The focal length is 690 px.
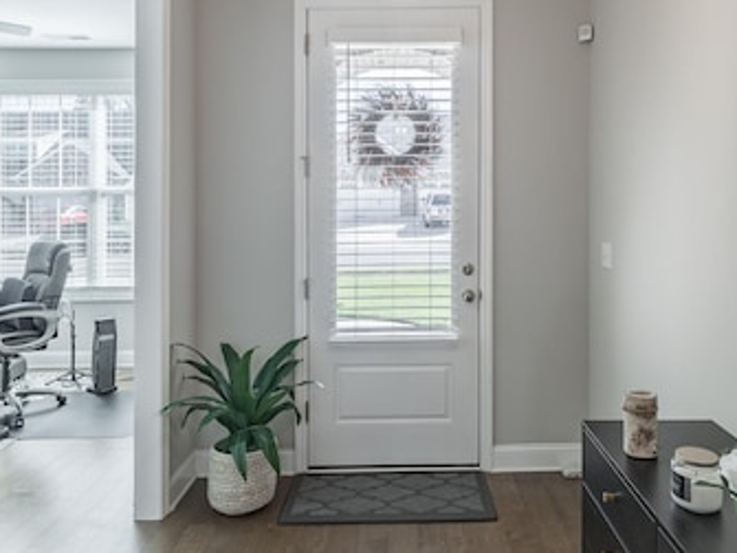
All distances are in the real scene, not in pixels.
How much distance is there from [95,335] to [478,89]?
11.6 feet

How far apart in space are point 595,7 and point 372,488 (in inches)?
104

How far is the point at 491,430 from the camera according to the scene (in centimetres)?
363

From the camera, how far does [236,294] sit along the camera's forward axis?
3623mm

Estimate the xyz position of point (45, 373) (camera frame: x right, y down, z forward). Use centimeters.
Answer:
(-275, 82, 614)

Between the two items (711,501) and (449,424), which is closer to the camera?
(711,501)

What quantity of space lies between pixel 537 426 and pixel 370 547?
1195mm

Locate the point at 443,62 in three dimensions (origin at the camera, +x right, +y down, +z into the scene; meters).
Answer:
(0.39, -1.10, 3.47)

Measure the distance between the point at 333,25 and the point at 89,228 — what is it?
362 centimetres

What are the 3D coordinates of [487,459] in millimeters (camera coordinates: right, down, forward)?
(631, 952, 3642)

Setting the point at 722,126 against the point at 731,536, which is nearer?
the point at 731,536

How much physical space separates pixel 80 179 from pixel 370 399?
12.6 feet

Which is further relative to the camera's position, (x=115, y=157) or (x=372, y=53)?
(x=115, y=157)

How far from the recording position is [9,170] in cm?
614

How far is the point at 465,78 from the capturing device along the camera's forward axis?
3.48 metres

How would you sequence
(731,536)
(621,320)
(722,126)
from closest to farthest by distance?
1. (731,536)
2. (722,126)
3. (621,320)

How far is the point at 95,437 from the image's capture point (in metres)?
4.40

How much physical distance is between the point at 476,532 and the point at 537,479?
0.69 m

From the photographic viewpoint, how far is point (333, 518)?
315 cm

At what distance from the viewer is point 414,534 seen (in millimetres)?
3012

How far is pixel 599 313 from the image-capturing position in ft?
11.1

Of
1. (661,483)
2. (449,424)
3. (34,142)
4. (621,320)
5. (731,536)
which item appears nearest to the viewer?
(731,536)

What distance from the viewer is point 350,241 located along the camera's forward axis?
3.57 meters
